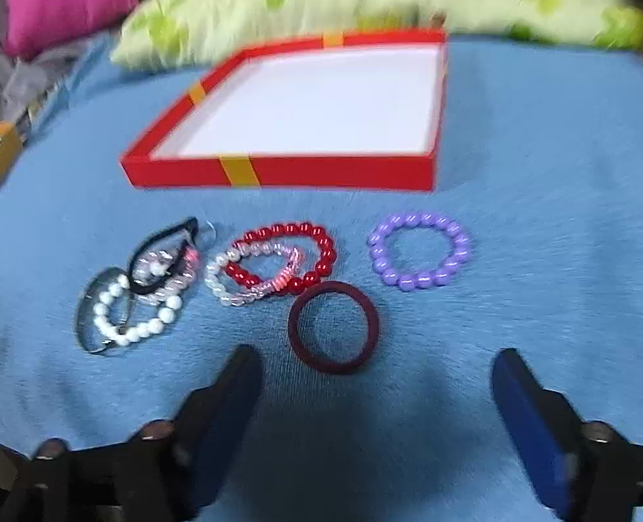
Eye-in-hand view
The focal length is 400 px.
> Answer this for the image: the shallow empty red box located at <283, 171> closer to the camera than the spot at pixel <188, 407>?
no
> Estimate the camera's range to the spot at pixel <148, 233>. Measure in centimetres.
28.7
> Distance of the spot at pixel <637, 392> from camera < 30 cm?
yes
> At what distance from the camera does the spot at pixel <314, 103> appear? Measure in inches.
14.0
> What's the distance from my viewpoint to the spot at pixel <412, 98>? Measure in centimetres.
33.3
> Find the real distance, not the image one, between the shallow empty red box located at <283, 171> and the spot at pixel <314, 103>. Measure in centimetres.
12.1
